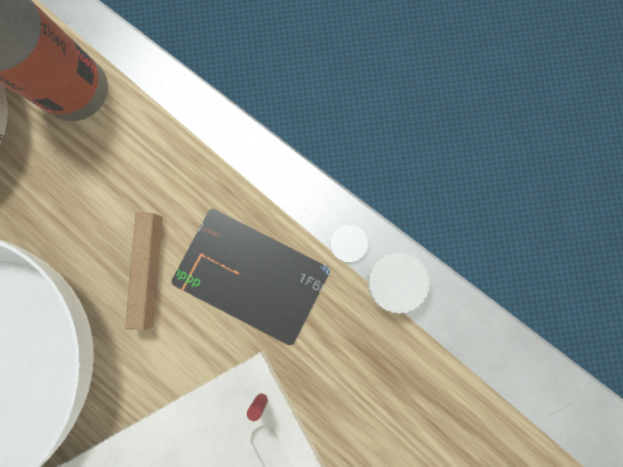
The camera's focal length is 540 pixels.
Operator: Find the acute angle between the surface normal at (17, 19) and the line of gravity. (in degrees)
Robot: 73
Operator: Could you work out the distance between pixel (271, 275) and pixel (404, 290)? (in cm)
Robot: 8.3
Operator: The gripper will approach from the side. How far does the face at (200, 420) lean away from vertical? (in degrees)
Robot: 90
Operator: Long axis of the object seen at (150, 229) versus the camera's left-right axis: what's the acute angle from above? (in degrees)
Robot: 87
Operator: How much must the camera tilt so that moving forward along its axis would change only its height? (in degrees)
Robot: 5
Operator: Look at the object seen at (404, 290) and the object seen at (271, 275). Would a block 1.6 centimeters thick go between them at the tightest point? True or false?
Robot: True.
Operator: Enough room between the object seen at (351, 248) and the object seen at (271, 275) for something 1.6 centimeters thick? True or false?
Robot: False.
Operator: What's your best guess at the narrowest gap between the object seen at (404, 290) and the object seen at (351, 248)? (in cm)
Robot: 0.8
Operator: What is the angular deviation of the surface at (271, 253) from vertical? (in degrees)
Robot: 90
